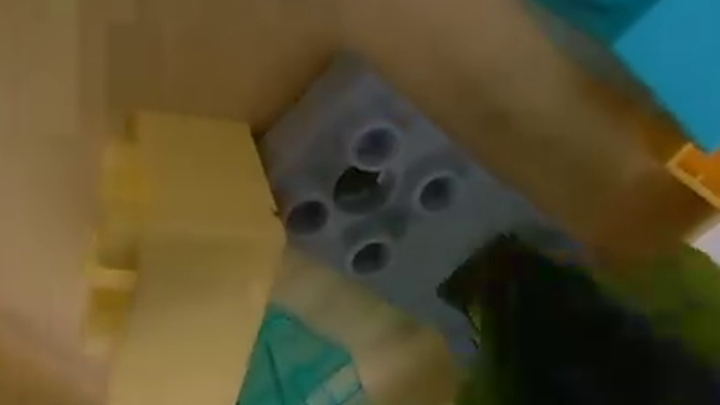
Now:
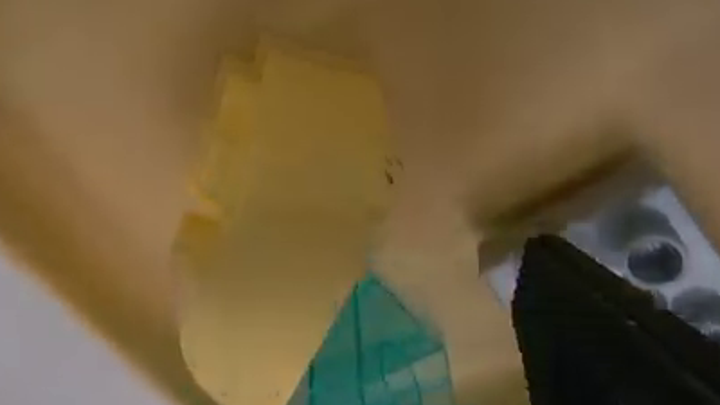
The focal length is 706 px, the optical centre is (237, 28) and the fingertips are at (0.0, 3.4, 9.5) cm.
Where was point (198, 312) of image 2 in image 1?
[124, 371]
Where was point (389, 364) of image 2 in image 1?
[306, 387]
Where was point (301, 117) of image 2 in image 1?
[183, 170]
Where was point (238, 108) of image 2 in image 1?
[121, 172]
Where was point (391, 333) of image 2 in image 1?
[302, 359]
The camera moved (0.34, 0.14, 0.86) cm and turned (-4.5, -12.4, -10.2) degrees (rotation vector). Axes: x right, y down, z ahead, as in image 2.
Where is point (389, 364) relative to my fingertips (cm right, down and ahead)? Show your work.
Match in image 1: (306, 387)
Lens distortion: small
With the camera's turn undone = (306, 387) rotated by (4.5, 12.4, 10.2) degrees = (398, 351)
Disparity in y = 351 − 364 = -13 px
Pixels from centre = 351 − 28 = 323 px
Depth = (focal length × move down − pixels from centre × move ahead) ÷ disparity = (706 × 0.14 − 323 × 0.86) ÷ (-13) = (98.84 − 277.78) ÷ (-13) = -178.94 ÷ (-13) = 13.8 cm
Right of the camera = (x − centre x) × depth ÷ focal length = (389 − 237) × 13.8 ÷ 706 = 3.0 cm
Down from the camera = (y − centre y) × depth ÷ focal length = (364 − 28) × 13.8 ÷ 706 = 6.6 cm
Offset = (right, down, depth) − fingertips = (3.0, 6.6, 13.8) − (0.0, 3.4, 9.5) = (3.0, 3.2, 4.3) cm
Between the fingers? no
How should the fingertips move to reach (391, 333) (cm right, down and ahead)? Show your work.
Match in image 1: (302, 359)
Lens distortion: small, but the shift is too small to rely on once the turn is undone
Estimated depth ≈ 13.5 cm
Right of the camera = (x − centre x) × depth ÷ focal length = (391 − 237) × 13.5 ÷ 706 = 2.9 cm
Down from the camera = (y − centre y) × depth ÷ focal length = (333 − 28) × 13.5 ÷ 706 = 5.8 cm
Offset = (right, down, depth) − fingertips = (2.9, 5.8, 13.5) − (0.0, 3.4, 9.5) = (2.9, 2.4, 4.0) cm
Between the fingers? no
